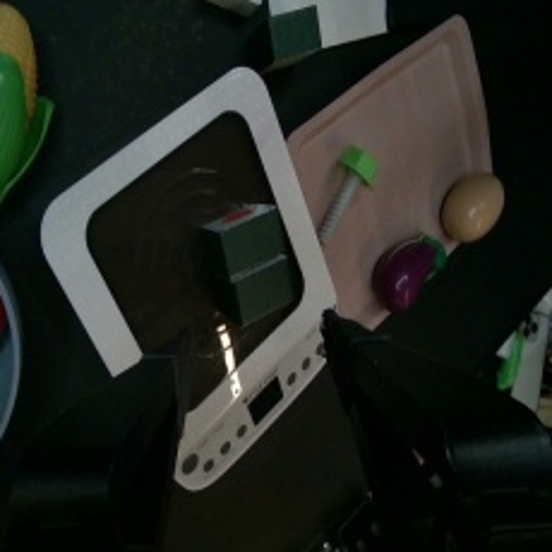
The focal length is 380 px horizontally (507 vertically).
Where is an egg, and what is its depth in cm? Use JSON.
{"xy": [474, 202], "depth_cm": 32.9}
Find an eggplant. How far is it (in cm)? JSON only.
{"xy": [409, 272], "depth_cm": 30.5}
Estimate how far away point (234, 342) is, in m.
0.26
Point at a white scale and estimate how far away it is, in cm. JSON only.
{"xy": [166, 234], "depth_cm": 23.0}
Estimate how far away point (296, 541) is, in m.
0.34
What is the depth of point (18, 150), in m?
0.19
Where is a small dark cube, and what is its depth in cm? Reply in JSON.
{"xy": [250, 258], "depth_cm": 21.6}
